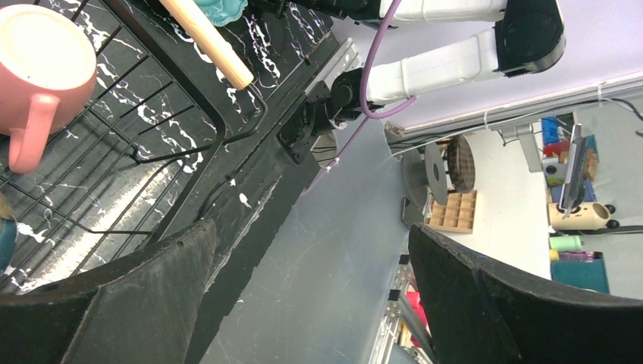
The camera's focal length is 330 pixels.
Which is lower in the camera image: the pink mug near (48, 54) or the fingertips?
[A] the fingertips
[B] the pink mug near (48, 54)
A

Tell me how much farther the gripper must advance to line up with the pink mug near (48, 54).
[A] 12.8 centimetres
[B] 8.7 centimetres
A

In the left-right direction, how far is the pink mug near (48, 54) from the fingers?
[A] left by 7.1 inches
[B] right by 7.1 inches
A

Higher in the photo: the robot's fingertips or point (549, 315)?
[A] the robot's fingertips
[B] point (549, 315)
A

